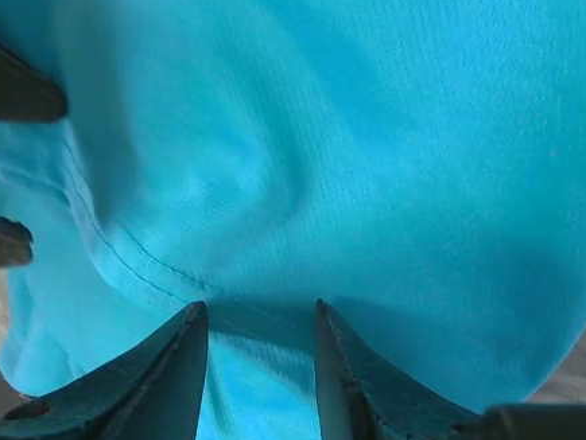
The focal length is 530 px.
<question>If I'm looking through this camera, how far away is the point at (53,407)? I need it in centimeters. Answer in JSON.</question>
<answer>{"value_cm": 7.5}</answer>
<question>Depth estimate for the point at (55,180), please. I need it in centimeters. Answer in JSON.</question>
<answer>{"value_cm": 19.5}</answer>
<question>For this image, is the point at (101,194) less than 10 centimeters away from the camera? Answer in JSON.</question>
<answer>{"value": false}</answer>
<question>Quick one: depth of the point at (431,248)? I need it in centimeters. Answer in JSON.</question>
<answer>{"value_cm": 13.7}</answer>
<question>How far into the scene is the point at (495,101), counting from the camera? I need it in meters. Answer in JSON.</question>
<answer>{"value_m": 0.118}</answer>
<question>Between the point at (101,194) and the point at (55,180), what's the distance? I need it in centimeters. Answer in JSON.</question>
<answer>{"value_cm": 2.9}</answer>
